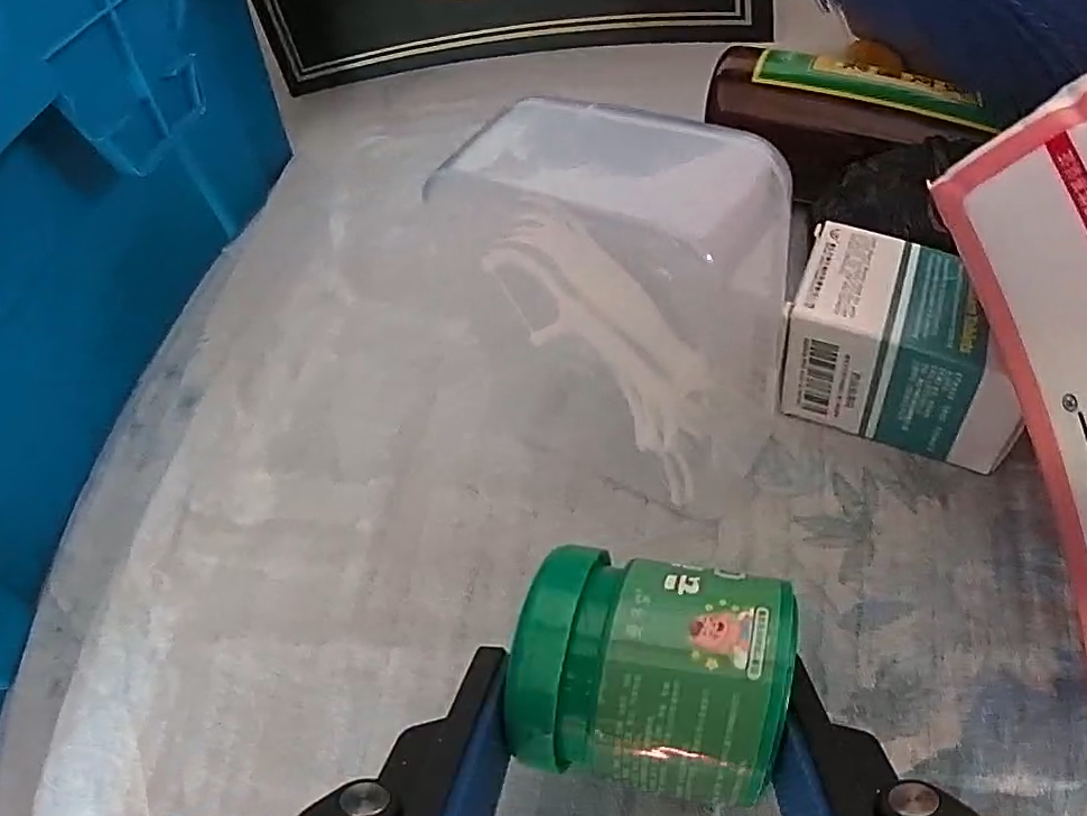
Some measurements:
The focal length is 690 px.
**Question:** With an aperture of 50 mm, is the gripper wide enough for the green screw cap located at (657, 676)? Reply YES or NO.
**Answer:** YES.

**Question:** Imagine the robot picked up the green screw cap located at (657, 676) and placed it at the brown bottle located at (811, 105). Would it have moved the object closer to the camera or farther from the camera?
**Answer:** farther

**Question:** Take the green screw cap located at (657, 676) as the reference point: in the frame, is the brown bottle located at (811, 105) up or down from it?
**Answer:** up

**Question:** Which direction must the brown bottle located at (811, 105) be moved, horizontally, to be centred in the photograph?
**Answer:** left

